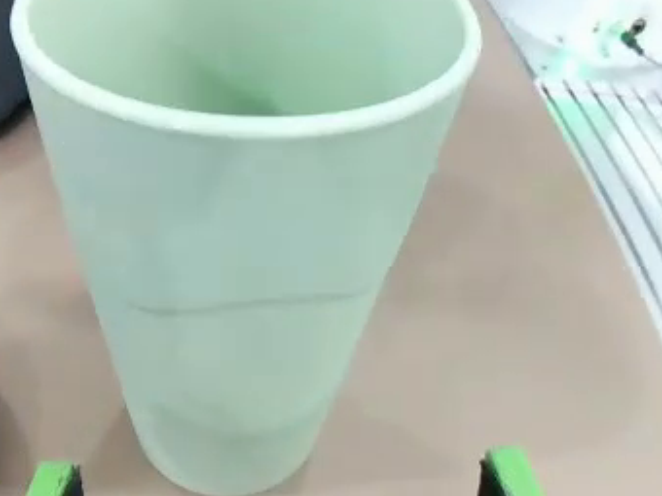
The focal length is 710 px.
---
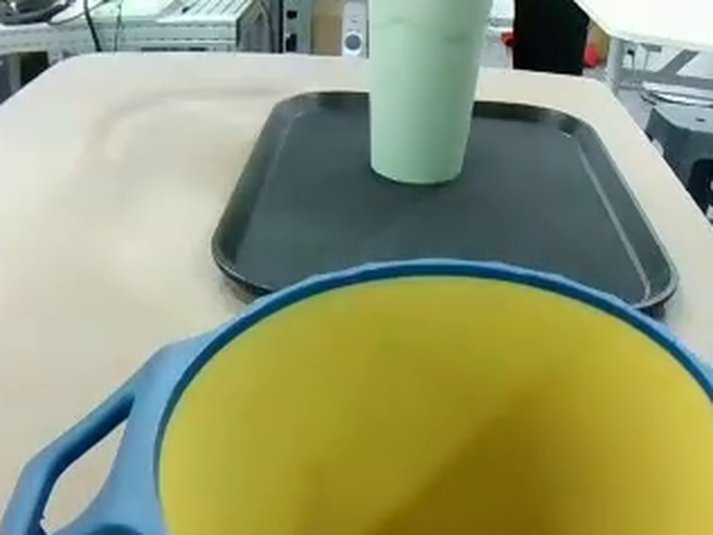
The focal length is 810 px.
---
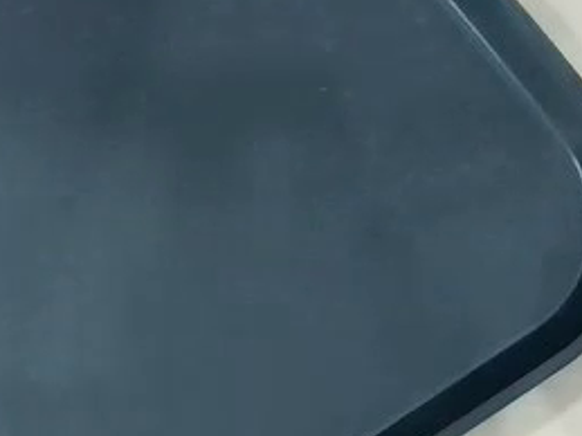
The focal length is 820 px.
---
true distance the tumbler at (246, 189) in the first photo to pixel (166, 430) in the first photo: 106 mm
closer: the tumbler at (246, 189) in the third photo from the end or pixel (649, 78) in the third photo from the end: the tumbler at (246, 189) in the third photo from the end
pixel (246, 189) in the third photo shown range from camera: 266 mm
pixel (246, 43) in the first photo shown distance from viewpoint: 167 mm
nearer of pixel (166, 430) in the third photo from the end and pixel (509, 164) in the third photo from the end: pixel (166, 430) in the third photo from the end
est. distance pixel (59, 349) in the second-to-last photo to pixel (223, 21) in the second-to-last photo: 1398 mm
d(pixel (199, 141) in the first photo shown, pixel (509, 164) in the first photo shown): 283 mm
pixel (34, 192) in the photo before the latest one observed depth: 549 mm
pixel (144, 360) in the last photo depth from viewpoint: 254 mm
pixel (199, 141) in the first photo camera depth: 97 mm
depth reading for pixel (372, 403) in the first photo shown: 251 mm
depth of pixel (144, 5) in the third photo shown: 291 mm
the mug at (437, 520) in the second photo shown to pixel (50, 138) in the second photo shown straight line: 583 mm
